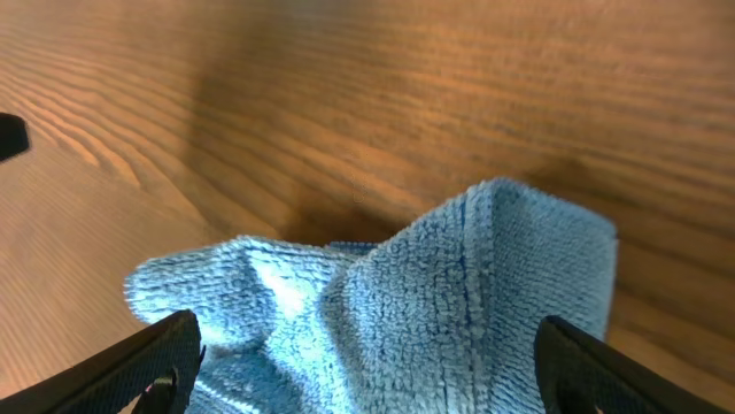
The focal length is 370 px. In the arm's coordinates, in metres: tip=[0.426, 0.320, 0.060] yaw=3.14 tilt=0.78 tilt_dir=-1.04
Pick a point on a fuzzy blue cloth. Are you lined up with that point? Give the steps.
Fuzzy blue cloth: pixel (350, 327)
Spot straight below the gripper: (392, 335)
Gap right in the image ≈ -0.015 m
Gap up in the image ≈ 0.001 m
Image right, in the arm's axes = (cos(yaw), sin(yaw)) = (cos(3.14), sin(3.14)) = (-1.000, 0.002)
Image up, in the arm's axes = (-sin(yaw), cos(yaw)) = (-0.002, -1.000)
Move = gap right × image right + gap up × image up = -0.015 × (-1.000, 0.002) + 0.001 × (-0.002, -1.000) = (0.015, -0.001) m
New position = tip + move = (0.426, 0.320) + (0.015, -0.001) = (0.441, 0.319) m
Length of the move = √(0.015² + (-0.001)²) = 0.015 m
Lined up (within 0.02 m)? 0.015 < 0.02, so yes
